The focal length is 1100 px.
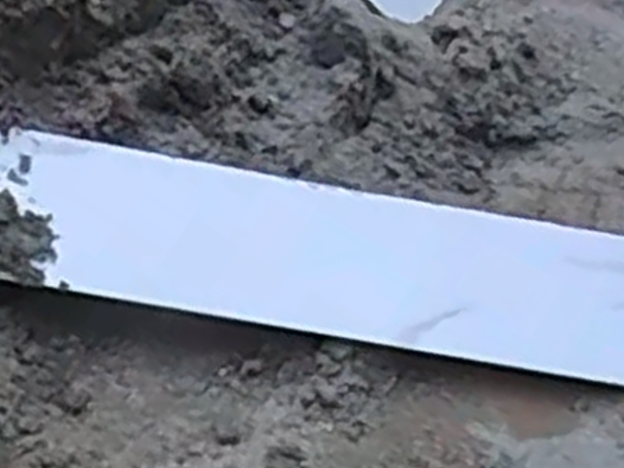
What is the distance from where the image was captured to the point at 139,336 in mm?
702

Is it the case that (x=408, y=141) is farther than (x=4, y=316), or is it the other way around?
(x=408, y=141)

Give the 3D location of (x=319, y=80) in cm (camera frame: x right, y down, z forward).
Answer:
(0.6, -11.1, 79.7)

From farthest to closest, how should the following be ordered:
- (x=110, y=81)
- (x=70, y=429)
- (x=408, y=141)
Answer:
(x=408, y=141), (x=110, y=81), (x=70, y=429)

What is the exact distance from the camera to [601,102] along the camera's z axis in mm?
861

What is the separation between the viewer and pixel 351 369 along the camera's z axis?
690 mm

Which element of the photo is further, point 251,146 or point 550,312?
point 251,146

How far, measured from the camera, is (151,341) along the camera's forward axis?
0.70 meters

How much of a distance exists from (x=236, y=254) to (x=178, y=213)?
4.6 centimetres

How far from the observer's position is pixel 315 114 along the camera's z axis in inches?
30.81

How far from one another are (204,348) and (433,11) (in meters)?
0.36

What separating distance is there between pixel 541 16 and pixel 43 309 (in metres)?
0.48

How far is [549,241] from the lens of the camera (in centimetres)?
72.3

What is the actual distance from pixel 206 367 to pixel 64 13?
24.6 cm

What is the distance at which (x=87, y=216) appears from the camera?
0.69 metres

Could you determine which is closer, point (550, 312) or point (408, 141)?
point (550, 312)

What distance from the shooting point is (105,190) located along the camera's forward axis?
2.306ft

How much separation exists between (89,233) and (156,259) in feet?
0.15

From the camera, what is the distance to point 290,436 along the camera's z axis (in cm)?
66.7

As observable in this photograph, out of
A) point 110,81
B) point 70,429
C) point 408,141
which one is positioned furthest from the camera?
point 408,141

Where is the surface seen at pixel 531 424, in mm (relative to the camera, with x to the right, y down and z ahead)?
(137, 118, 680)

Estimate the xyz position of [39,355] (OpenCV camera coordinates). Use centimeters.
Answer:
(-17.0, 7.6, 68.9)

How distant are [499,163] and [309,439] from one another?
0.923 ft
